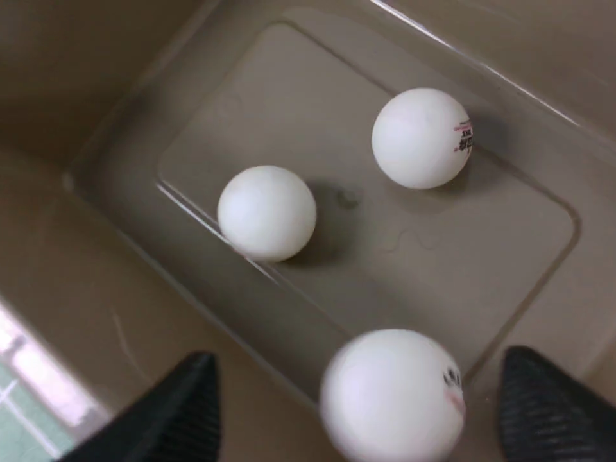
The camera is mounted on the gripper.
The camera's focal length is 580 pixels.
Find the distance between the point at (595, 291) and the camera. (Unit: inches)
10.3 inches
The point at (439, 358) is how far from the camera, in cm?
21.9 centimetres
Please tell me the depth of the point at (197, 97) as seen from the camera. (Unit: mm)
329 millimetres
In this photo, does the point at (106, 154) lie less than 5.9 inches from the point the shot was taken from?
No
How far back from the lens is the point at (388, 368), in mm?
211 millimetres
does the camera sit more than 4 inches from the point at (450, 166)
Yes
